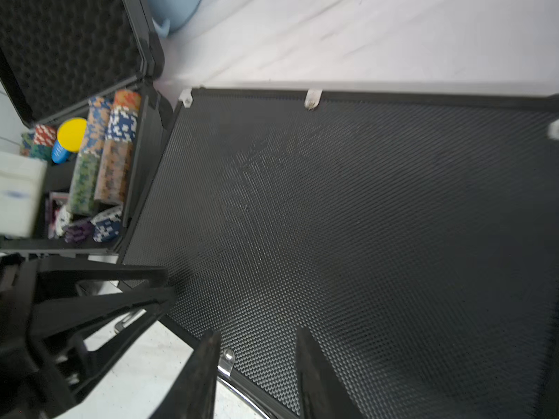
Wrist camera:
Estimate how far the surface at (311, 366) lies from the surface at (133, 120) in the physical scene. [m] Format: JSON
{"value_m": 0.31}
Please report the distance between the lens and the surface at (311, 366). [m] Format: JSON
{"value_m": 0.08}
Of the surface at (437, 87) and the surface at (300, 182), which has the smaller depth? Format: JSON
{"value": "surface at (300, 182)"}
So how far away from us is the surface at (383, 26) in this picture, in m? Format: JSON
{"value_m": 0.25}
The surface at (457, 23) — depth, in m? Format: JSON
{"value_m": 0.23}
What is the distance between the surface at (348, 370) and the surface at (300, 182), measured point to point, in m? Format: JSON
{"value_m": 0.11}
From this vantage point, how far off is the surface at (348, 370), in m? Format: JSON
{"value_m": 0.14}
